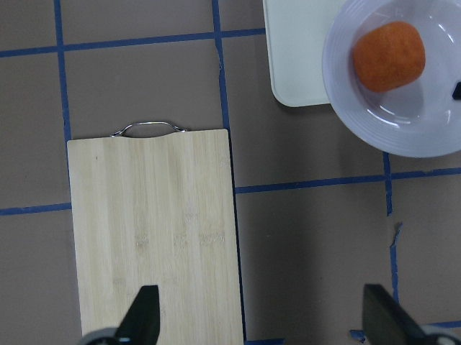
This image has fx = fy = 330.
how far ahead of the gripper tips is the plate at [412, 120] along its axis Approximately 252 millimeters.
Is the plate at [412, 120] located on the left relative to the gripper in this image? No.
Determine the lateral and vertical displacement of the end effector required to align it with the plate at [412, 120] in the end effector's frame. Right 200 millimeters and up 94 millimeters.
